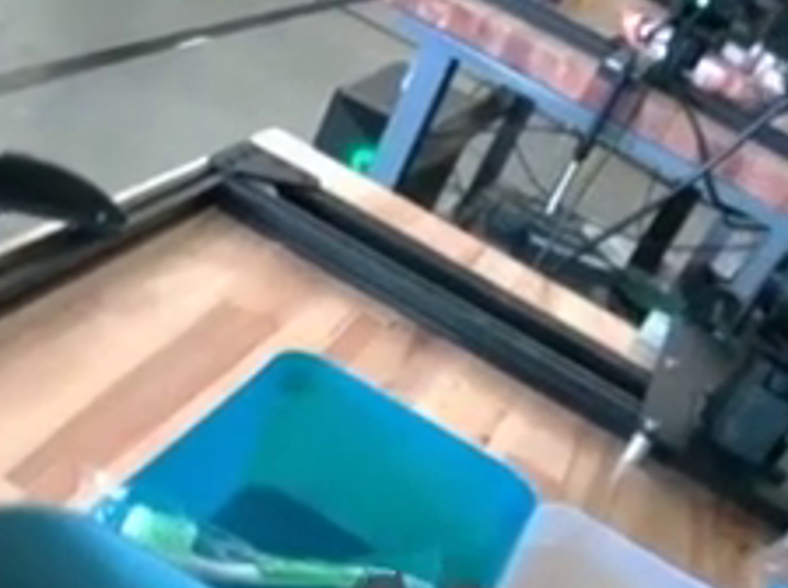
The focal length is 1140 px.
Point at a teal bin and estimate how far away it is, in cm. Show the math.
Position in the image: (316, 474)
Opposite edges: (201, 420), (515, 542)
Size in the image = √((515 - 201)² + (542 - 420)²) = 337 px
Actual size ≈ 14.7 cm
Depth = focal length · actual size / size in the image = 1140 · 14.7 / 337 = 49.7 cm
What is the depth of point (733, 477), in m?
0.69
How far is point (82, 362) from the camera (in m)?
0.55
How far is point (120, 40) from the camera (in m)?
3.63
